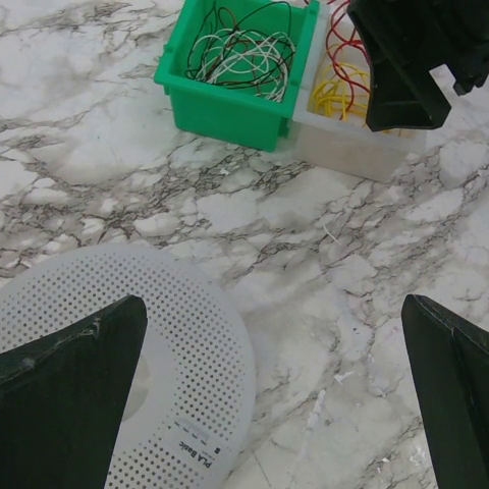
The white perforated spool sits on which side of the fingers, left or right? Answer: left
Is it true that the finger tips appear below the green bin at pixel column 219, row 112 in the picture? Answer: yes
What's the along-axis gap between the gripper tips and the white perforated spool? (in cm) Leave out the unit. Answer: 1.5
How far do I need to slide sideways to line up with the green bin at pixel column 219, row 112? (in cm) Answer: left: 6.2
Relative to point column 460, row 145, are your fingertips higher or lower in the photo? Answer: lower
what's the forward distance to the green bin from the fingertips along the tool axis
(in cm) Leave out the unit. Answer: 27.4
